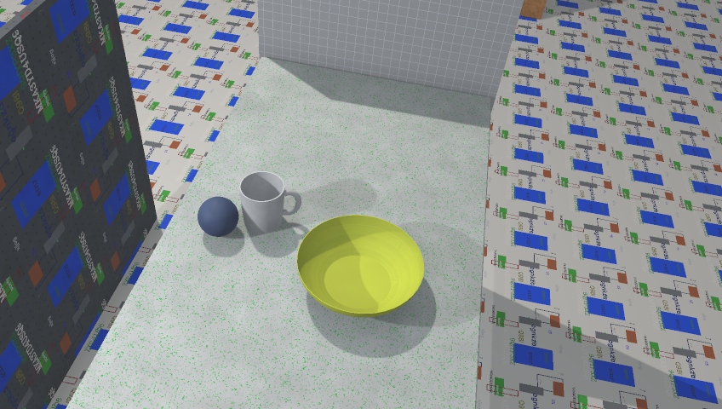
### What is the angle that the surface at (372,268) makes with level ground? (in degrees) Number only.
0

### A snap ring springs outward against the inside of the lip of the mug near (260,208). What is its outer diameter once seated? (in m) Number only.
0.07

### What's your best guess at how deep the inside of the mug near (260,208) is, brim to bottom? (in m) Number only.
0.07

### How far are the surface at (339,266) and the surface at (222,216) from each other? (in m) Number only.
0.20

